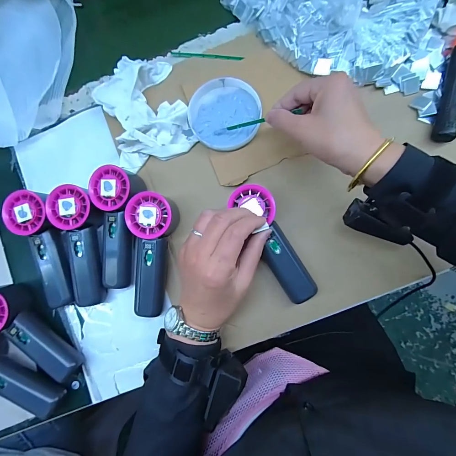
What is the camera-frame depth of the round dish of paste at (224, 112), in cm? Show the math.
Edge pixels: (187, 114), (262, 114)
True span parallel to the image plane ~ 10.6 cm
Span in the image = 262 - 187 = 75 px
Focal length ~ 270 px
Distance from the camera = focal length * true span / span in the image = 270 * 10.6 / 75 = 38.2 cm
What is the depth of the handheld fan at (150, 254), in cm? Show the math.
Edge pixels: (159, 193), (135, 314)
True span parallel to the image plane ~ 15.8 cm
Span in the image = sqrt((159 - 135)**2 + (314 - 193)**2) = 123 px
Distance from the camera = focal length * true span / span in the image = 270 * 15.8 / 123 = 34.7 cm
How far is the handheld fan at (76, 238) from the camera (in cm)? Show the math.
Edge pixels: (63, 184), (91, 306)
True span parallel to the image plane ~ 16.4 cm
Span in the image = sqrt((91 - 63)**2 + (306 - 184)**2) = 125 px
Distance from the camera = focal length * true span / span in the image = 270 * 16.4 / 125 = 35.4 cm
